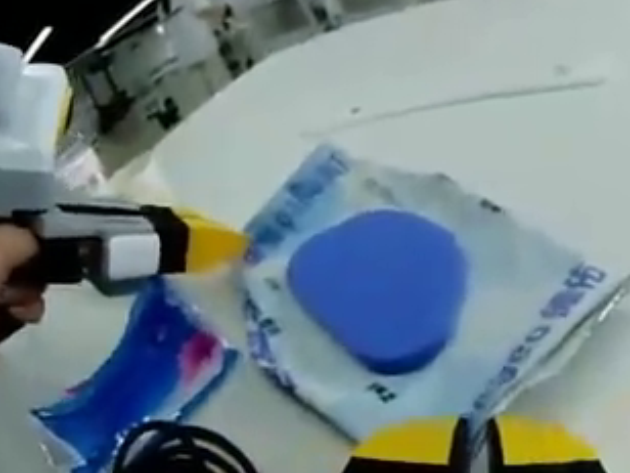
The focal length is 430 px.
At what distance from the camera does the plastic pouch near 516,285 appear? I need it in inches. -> Looks like 6.1in.
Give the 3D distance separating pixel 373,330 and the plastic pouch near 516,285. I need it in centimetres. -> 6.1cm
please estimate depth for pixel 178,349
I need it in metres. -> I'd say 0.218m.
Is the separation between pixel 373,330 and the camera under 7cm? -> No
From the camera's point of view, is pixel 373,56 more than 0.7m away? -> No
